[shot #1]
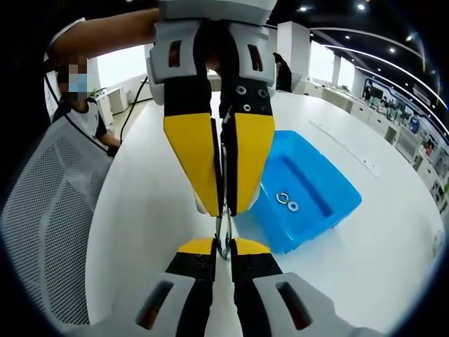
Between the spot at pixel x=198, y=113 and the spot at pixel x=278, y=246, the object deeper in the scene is the spot at pixel x=278, y=246.
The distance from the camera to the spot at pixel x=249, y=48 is 2.7 inches.
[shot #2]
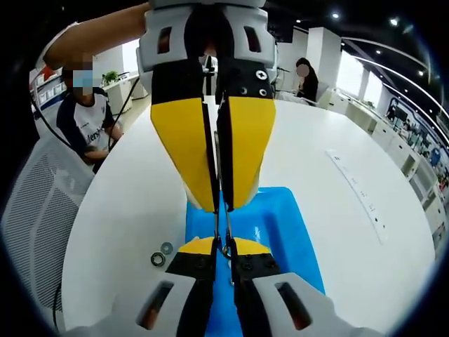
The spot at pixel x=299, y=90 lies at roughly 67.1 inches from the camera.
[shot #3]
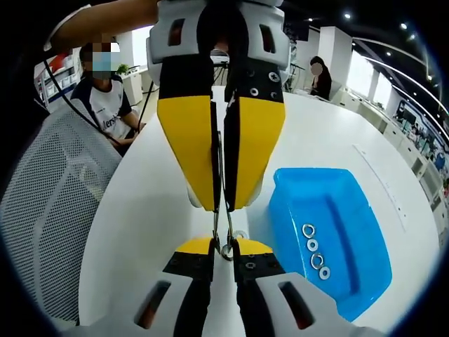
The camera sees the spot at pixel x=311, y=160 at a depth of 9.6 inches.
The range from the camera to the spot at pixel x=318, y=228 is 5.8 inches.
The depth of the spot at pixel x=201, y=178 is 2.2 inches.
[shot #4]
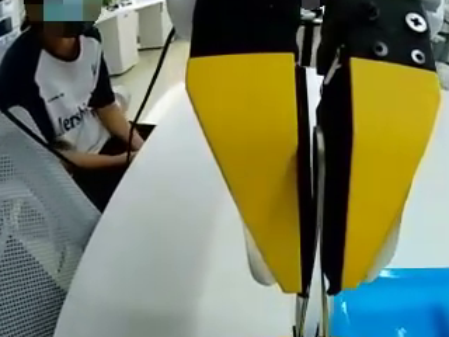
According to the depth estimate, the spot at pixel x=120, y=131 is 35.5 inches from the camera.
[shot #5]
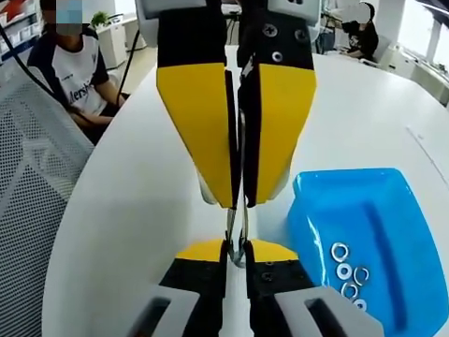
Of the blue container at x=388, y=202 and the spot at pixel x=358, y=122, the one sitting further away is the spot at pixel x=358, y=122.
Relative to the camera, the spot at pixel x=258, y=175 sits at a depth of 2.5 inches.
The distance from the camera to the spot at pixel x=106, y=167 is 8.4 inches.
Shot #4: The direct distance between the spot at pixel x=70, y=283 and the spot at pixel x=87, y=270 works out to 0.9 inches.
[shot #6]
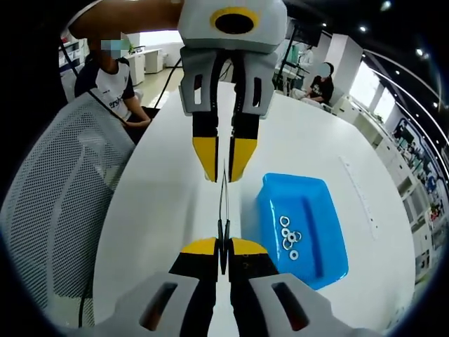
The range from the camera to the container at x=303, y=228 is 8.2 inches.
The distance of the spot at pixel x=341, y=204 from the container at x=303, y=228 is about 5.8 inches.
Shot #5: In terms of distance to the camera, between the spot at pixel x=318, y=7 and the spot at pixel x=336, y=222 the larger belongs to the spot at pixel x=336, y=222.
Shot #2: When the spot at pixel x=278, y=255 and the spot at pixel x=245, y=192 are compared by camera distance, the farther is the spot at pixel x=278, y=255.
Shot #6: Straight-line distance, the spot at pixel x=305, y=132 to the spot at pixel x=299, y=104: 12.4 inches.
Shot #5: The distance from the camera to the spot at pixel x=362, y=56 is 56.3 inches.
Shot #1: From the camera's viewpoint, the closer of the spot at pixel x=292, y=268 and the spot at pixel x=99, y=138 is the spot at pixel x=292, y=268.
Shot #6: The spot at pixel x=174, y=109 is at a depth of 15.1 inches.
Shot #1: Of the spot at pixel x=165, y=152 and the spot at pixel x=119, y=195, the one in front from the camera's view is the spot at pixel x=119, y=195.
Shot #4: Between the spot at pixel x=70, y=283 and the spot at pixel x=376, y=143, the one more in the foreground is the spot at pixel x=376, y=143.
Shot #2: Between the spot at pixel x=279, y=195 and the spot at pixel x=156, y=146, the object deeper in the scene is the spot at pixel x=156, y=146.
